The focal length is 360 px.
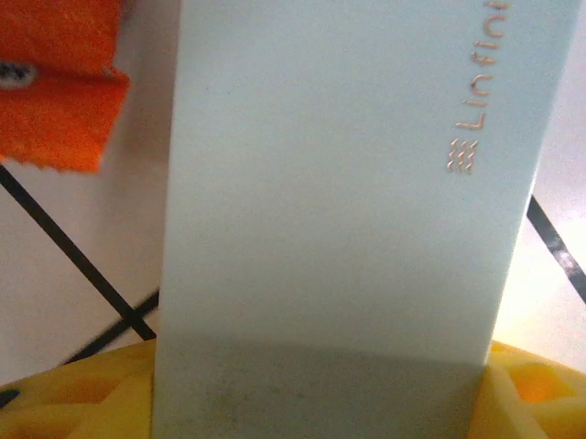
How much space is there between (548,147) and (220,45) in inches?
3.17

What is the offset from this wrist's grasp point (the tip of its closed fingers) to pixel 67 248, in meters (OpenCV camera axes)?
(-0.060, -0.027, 0.001)

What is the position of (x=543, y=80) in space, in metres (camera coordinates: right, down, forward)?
(0.038, -0.021, 0.055)

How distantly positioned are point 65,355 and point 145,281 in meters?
0.033

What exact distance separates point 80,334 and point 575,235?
0.134 metres

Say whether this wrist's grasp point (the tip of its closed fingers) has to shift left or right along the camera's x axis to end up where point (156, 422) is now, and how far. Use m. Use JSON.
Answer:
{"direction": "left", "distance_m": 0.025}

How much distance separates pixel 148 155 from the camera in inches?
3.50

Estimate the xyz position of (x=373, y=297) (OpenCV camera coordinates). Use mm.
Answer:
(14, 13, 60)

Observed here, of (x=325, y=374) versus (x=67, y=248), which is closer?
(x=325, y=374)

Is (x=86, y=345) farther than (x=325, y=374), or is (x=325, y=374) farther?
(x=86, y=345)

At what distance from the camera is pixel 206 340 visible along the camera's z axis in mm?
62

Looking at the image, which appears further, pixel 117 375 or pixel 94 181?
pixel 94 181

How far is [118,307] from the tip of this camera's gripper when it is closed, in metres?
0.049

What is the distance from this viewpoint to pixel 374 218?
0.191 ft

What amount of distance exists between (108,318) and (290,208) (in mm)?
70

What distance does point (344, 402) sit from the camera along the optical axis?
0.208ft

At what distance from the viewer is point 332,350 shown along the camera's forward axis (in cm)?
6.2

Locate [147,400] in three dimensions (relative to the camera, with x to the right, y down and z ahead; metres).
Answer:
(-0.024, 0.031, 0.061)

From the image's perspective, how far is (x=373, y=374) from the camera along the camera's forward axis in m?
0.063

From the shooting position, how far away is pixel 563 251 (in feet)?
0.301

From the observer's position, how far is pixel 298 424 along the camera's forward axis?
64 mm

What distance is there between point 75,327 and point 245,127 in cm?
8.1

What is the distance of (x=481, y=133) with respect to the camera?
5.6 cm
